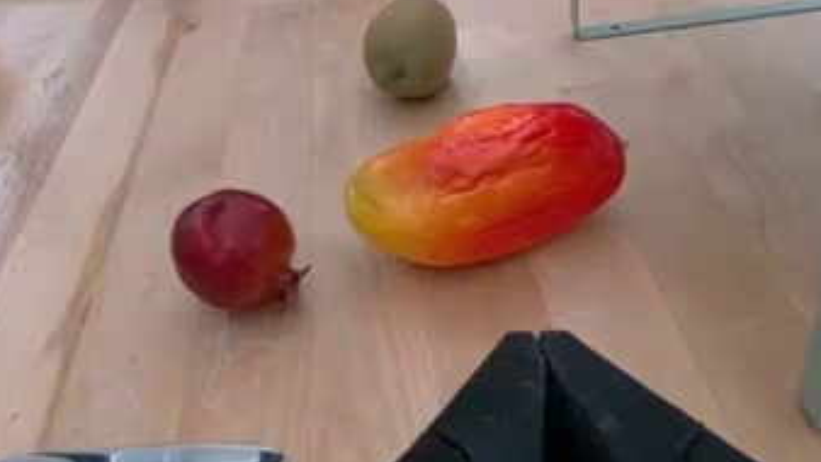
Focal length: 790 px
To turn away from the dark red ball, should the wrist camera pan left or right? right
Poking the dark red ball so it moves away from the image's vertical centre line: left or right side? right
